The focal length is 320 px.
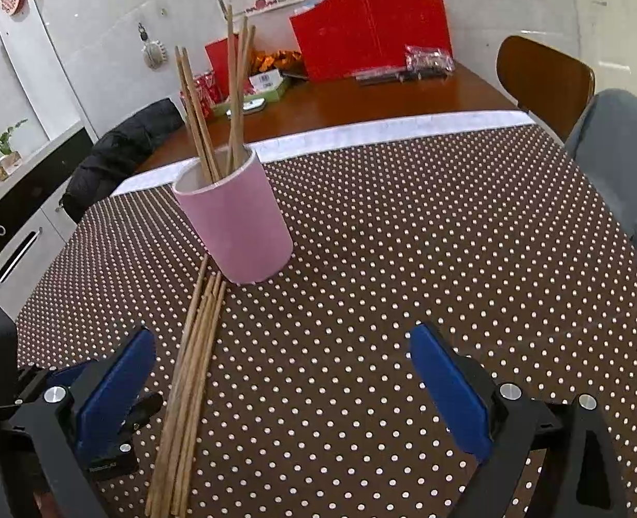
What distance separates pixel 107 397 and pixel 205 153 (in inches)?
9.91

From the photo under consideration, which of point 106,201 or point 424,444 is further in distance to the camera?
point 106,201

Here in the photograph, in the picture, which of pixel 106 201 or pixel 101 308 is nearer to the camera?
pixel 101 308

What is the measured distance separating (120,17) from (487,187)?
4.232ft

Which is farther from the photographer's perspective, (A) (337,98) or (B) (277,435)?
(A) (337,98)

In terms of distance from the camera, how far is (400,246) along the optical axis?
0.28 meters

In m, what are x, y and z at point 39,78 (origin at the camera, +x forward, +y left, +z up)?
(0.877, 1.296, 0.837)

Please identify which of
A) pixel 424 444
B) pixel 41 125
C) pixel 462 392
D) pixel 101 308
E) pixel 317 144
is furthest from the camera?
pixel 41 125

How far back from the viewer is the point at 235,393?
220mm

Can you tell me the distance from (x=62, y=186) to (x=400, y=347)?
1406 millimetres

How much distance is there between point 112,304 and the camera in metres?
0.32

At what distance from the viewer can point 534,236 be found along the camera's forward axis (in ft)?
0.80

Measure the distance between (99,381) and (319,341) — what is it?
0.18 meters

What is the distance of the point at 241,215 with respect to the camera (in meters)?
0.25

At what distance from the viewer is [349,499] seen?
0.15 meters

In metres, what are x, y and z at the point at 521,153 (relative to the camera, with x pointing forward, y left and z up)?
(0.335, -0.266, 0.128)

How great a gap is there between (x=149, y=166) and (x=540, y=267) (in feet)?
2.40

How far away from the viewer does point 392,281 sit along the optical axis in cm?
26.1

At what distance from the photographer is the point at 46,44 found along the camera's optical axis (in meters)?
0.77

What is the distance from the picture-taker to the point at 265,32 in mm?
827

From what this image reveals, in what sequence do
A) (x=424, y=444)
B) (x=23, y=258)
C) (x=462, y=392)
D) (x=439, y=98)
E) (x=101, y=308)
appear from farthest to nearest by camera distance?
(x=23, y=258), (x=439, y=98), (x=101, y=308), (x=424, y=444), (x=462, y=392)

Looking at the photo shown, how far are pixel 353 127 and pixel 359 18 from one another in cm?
40.8

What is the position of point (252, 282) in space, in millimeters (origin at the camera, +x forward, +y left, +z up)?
(297, 62, -22)
